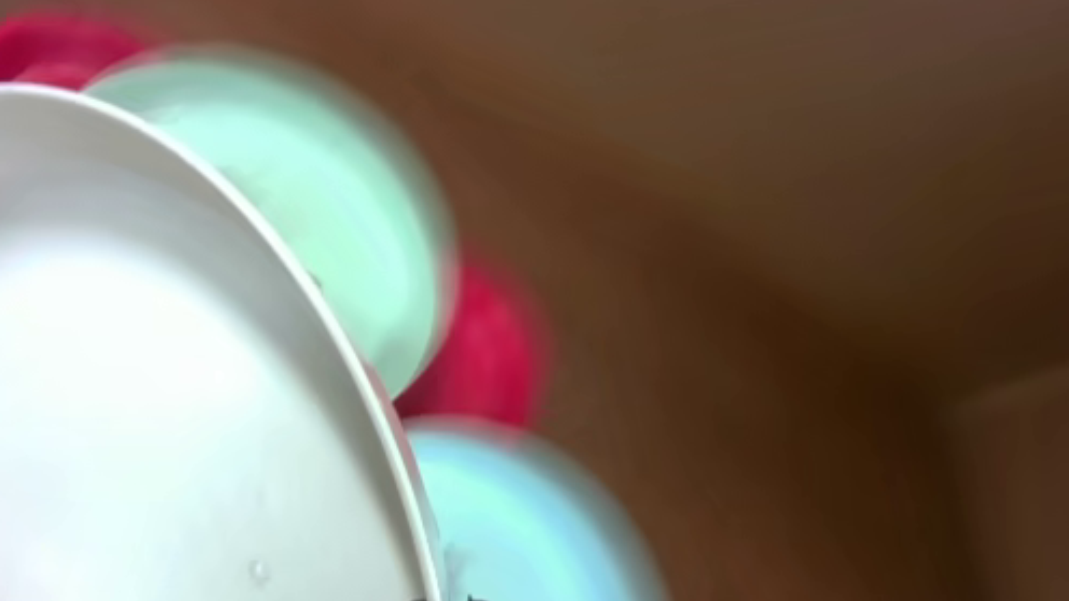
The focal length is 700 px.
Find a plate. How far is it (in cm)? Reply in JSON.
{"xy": [322, 164], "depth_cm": 36.1}
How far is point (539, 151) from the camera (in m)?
0.49
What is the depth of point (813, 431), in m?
0.53
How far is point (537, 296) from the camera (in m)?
0.43
